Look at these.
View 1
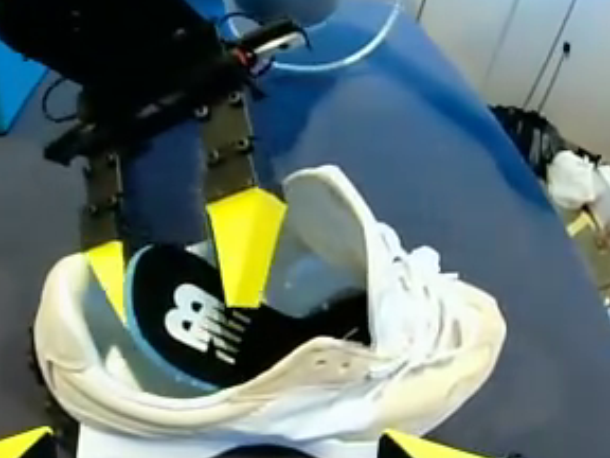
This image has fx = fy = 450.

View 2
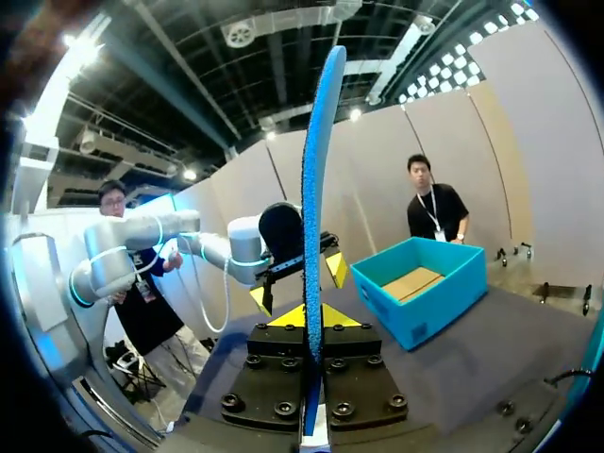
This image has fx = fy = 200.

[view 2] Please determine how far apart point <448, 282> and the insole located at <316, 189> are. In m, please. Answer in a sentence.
The distance is about 0.440m.
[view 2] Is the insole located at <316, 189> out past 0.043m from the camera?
Yep.
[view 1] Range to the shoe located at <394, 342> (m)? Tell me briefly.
Estimated at 0.190m.
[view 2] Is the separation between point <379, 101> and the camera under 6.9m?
Yep.
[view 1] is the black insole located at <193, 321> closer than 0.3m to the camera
Yep.
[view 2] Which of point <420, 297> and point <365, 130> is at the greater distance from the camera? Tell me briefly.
point <365, 130>
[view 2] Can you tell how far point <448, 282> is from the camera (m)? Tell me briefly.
Roughly 0.368m.
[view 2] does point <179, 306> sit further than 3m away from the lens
Nope.
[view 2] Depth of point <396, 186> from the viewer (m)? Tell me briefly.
About 1.760m.
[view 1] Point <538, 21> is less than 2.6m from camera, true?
Yep.
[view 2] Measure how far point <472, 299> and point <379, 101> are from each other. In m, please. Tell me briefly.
~6.247m
